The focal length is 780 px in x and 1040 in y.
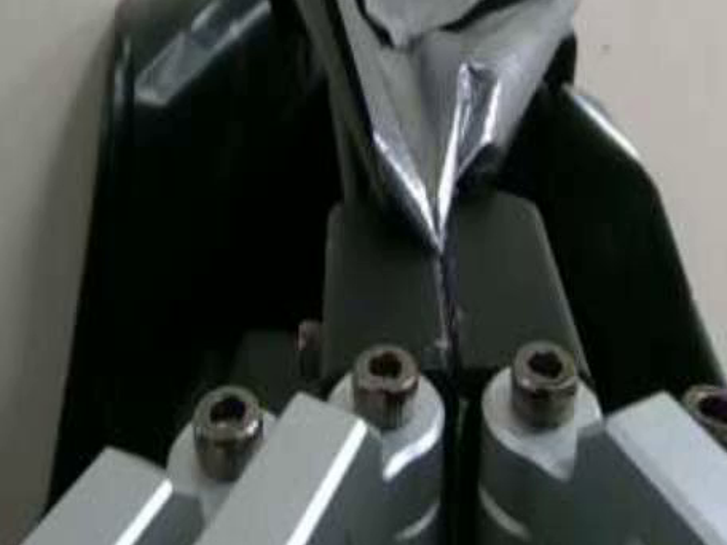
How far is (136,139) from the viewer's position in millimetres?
301

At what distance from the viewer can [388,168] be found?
13.1cm

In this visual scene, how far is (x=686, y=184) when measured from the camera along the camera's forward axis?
20.89 inches

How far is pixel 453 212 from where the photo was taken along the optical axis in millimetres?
136

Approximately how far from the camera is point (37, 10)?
1.106 ft

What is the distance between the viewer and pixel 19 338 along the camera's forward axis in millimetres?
345

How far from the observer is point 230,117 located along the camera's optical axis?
323 millimetres

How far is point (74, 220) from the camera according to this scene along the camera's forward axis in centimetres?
34.9

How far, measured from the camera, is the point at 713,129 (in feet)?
1.771

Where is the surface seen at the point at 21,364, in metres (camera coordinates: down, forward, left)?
(0.030, 0.346, 0.152)

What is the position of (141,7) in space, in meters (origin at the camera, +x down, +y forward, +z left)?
(-0.085, 0.326, 0.096)
